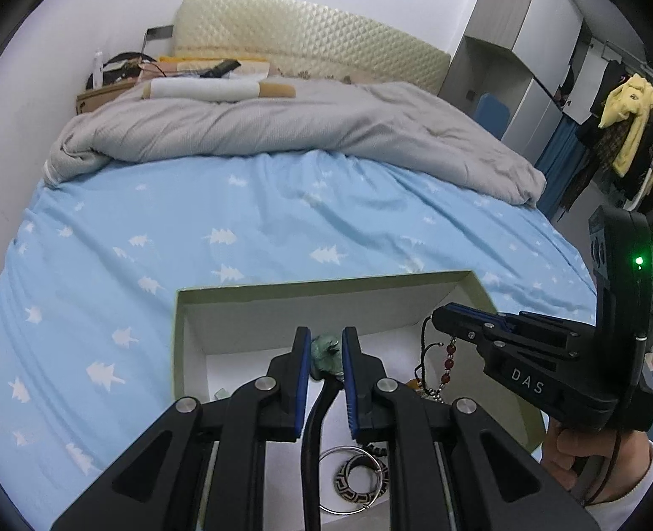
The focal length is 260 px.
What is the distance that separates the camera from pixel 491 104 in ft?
3.76

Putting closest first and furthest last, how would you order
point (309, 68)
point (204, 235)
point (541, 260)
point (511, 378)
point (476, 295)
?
point (511, 378) → point (476, 295) → point (204, 235) → point (541, 260) → point (309, 68)

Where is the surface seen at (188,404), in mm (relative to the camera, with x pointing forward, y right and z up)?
(62, -42, -42)

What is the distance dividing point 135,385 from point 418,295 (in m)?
0.27

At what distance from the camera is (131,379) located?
16.6 centimetres

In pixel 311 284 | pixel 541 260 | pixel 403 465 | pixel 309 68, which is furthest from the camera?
pixel 309 68

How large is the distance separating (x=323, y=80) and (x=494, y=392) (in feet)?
3.86

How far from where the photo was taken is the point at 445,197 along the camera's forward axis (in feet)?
1.78

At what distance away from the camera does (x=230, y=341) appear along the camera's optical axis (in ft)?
0.63

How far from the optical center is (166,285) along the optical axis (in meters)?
0.23

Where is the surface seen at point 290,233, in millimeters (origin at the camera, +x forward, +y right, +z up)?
(333, -47, 42)

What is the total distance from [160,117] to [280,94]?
0.35 m

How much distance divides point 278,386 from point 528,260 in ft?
2.22

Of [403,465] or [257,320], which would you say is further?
[257,320]

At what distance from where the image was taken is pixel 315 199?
1.244 ft

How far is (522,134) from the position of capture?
134.9cm

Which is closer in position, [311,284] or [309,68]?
[311,284]

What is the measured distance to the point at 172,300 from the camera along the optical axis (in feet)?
0.72

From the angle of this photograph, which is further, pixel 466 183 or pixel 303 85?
pixel 303 85

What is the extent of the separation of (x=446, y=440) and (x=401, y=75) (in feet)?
5.97

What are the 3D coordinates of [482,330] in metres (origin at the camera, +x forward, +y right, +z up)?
(0.139, 0.098, -0.041)

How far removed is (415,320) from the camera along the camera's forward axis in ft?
0.90

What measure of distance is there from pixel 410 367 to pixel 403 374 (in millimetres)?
14
